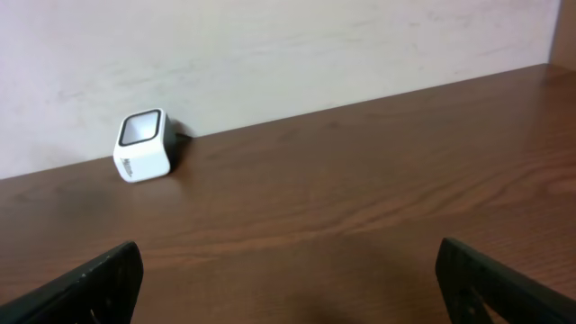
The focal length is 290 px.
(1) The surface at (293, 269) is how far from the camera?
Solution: 29.1 centimeters.
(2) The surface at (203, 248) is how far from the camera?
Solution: 34.0 centimeters.
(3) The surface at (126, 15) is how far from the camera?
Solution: 48.9 centimeters.
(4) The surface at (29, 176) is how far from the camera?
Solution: 62.5 centimeters.
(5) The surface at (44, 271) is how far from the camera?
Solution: 36.3 centimeters.
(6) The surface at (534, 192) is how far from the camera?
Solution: 30.9 centimeters.
